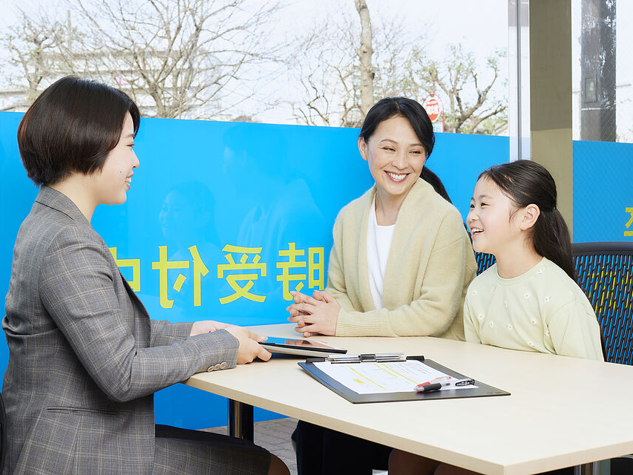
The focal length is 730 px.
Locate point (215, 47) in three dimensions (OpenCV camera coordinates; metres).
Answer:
(-0.38, -0.71, 2.75)

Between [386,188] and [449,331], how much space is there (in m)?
0.49

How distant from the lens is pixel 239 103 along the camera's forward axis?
2.74 m

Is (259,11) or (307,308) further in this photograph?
(259,11)

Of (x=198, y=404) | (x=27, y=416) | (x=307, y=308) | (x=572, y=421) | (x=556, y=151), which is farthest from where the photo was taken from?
(x=556, y=151)

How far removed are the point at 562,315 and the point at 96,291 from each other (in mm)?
1049

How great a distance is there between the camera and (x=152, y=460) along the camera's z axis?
55.3 inches

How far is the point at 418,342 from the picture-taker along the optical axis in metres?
1.88

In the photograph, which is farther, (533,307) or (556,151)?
(556,151)

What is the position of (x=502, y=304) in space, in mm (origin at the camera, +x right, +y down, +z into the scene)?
(471, 170, 1856)

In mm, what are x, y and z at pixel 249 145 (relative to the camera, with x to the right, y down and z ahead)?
(-245, -339, 2688)

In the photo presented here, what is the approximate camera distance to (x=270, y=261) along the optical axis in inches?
107

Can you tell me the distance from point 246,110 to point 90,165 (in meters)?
1.29

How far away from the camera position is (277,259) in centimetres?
274

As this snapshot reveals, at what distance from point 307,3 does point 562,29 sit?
1.22 metres

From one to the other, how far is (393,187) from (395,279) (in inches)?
11.9

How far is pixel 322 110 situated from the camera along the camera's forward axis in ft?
9.63

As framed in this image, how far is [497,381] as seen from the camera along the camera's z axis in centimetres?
139

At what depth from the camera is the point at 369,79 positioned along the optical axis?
313cm

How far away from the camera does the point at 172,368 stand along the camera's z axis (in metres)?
1.40

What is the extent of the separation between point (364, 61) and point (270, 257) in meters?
0.98

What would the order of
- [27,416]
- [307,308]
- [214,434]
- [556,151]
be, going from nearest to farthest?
[27,416] → [214,434] → [307,308] → [556,151]
